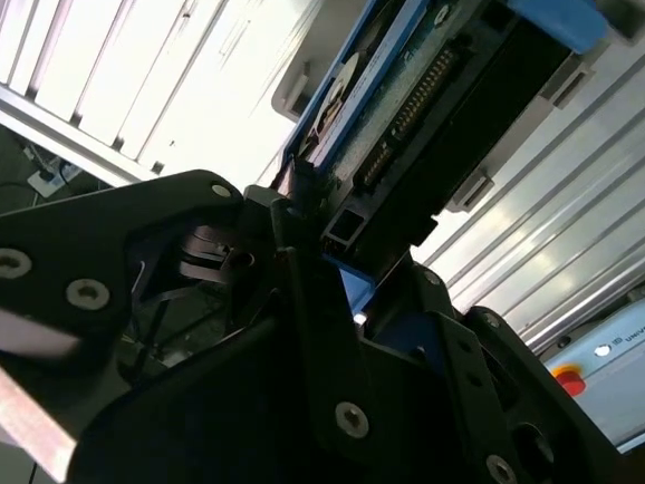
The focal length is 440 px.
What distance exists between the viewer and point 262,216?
0.119 m

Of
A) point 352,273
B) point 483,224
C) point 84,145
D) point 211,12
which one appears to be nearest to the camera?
point 352,273

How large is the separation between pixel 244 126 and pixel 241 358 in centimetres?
33.8

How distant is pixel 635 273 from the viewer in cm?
48.2

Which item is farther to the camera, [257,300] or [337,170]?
[337,170]

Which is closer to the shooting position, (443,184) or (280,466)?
(280,466)

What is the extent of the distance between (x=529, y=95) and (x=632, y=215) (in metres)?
0.432

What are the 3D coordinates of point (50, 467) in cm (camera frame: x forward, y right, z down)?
(6.2, -3.9, 3.2)

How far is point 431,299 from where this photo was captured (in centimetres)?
12.0

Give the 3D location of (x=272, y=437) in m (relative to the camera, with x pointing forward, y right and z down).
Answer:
(0.067, -0.008, 0.030)

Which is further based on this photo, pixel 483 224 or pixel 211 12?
pixel 483 224

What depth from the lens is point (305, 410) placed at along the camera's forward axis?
7.0 cm

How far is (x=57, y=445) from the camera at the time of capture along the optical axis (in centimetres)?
6.1

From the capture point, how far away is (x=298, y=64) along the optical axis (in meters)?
0.350

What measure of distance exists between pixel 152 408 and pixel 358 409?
3.1 cm

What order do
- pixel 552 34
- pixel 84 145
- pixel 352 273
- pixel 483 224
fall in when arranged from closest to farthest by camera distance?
pixel 552 34, pixel 352 273, pixel 84 145, pixel 483 224

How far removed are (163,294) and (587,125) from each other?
410 millimetres

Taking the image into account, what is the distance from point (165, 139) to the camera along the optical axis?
0.394 meters

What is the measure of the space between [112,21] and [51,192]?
1.187 m

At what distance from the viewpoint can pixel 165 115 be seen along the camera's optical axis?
0.381 m

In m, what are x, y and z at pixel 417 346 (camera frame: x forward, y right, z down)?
(0.107, 0.023, 0.025)

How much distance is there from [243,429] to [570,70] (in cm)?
37.4

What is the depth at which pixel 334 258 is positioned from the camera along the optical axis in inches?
4.74
